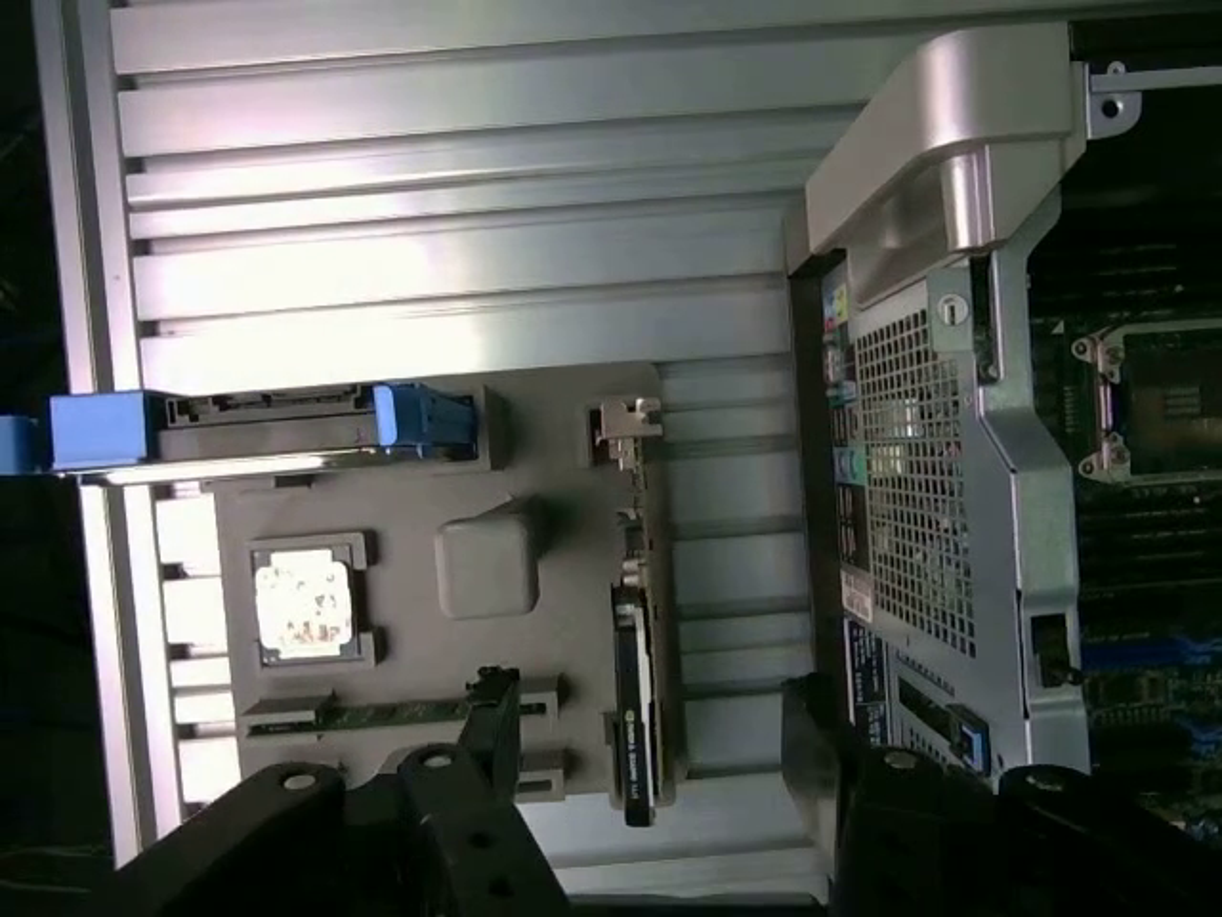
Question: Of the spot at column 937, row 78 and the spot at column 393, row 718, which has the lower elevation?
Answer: spot at column 393, row 718

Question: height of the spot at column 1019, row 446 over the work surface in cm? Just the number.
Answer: 16.1

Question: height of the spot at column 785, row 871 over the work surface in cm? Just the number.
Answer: 0.0

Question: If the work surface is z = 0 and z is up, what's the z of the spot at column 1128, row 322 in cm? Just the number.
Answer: 1.6

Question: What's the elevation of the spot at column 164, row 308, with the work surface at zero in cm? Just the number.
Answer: 0.0

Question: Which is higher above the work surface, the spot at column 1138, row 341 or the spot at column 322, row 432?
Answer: spot at column 322, row 432

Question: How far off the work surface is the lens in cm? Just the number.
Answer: 36.9

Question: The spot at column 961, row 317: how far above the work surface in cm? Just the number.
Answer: 15.2

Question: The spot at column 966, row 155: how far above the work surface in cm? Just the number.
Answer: 16.0

